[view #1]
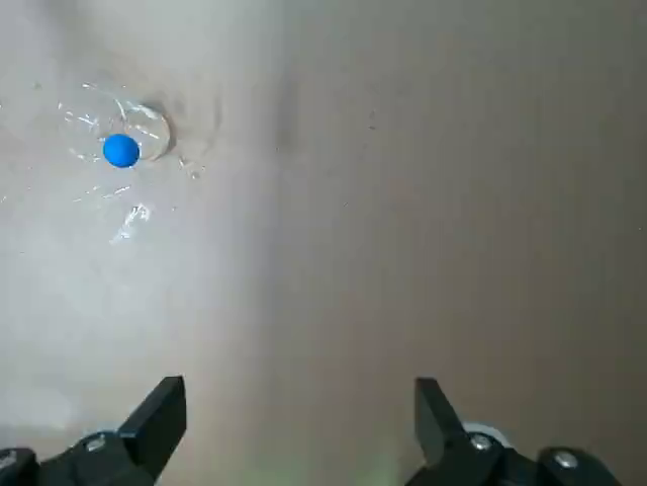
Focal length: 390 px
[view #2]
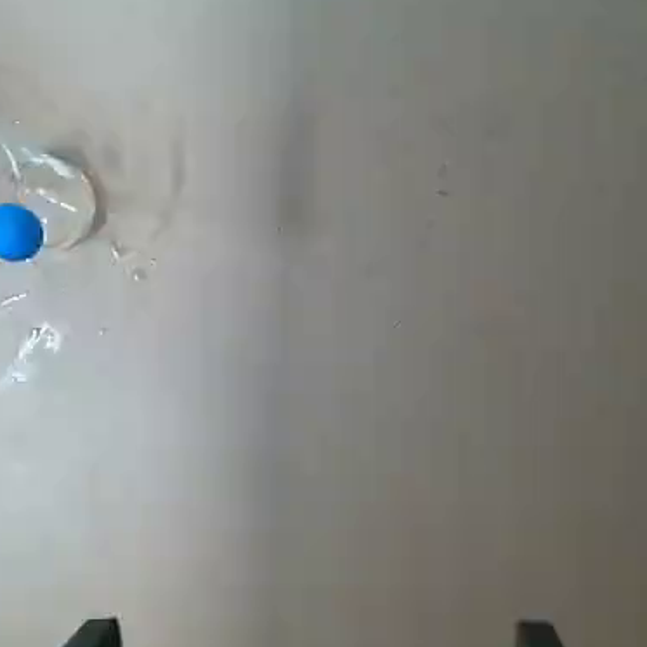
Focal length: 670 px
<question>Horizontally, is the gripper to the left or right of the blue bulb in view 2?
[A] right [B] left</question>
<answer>A</answer>
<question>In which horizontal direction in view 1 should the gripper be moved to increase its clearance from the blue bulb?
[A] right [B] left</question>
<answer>A</answer>
